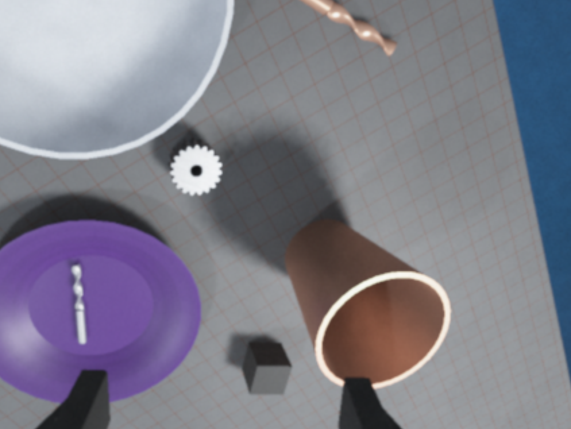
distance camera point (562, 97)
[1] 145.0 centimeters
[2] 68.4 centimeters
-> 1
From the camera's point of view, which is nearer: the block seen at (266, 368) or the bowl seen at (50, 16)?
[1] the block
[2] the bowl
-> 2
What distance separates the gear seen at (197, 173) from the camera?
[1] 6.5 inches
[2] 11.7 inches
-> 2
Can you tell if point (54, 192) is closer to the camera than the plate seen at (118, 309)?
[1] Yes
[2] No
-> 1
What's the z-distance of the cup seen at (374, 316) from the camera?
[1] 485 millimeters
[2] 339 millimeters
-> 2
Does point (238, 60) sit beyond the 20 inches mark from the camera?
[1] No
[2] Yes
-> 1
